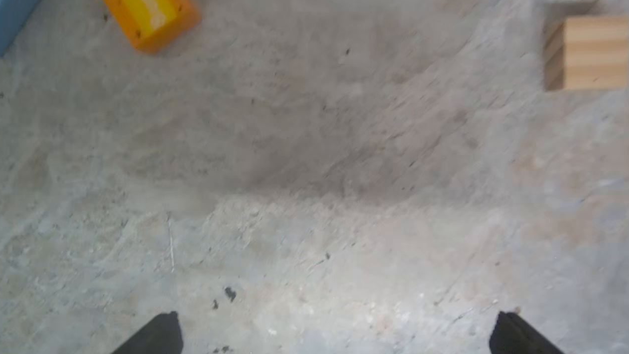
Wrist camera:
In this frame rotated by 180 degrees, is the orange block seen at 149,1 to the right or left of the small tan block seen at 587,53?
Answer: right
If the gripper shifted slightly left, as seen from its camera, would its distance to the small tan block seen at 587,53 become larger or smaller?
Answer: larger
In the camera view, is neither 'the gripper is right of the orange block seen at 149,1' nor 'the orange block seen at 149,1 is left of the gripper' false?
Answer: yes
